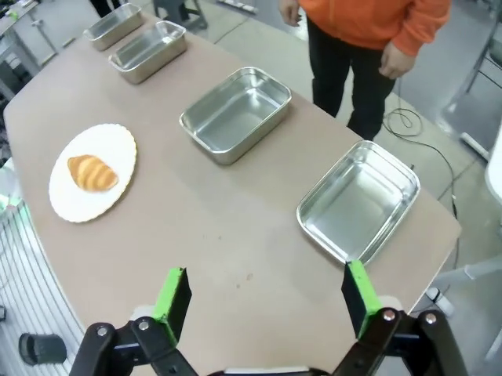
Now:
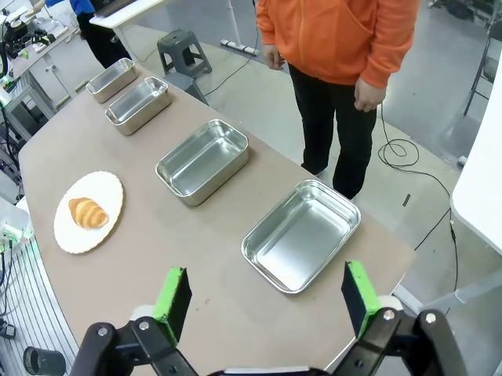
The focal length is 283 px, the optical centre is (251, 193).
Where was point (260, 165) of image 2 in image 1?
[300, 122]
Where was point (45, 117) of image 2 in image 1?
[29, 76]
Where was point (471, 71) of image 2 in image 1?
[474, 51]
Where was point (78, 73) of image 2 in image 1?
[66, 29]
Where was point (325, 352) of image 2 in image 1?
hidden
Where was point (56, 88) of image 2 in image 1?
[42, 44]
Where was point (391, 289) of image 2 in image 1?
[441, 262]
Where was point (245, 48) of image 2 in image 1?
[243, 6]
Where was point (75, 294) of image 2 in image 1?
[79, 272]
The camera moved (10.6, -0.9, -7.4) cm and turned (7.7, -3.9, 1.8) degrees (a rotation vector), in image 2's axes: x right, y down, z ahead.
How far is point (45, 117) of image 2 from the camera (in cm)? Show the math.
In image 1: (29, 76)
Lens distortion: too large to triangulate
Depth ≈ 222.0 cm
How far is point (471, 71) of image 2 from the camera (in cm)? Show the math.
In image 1: (474, 51)
Lens distortion: too large to triangulate
Depth ≈ 180.7 cm
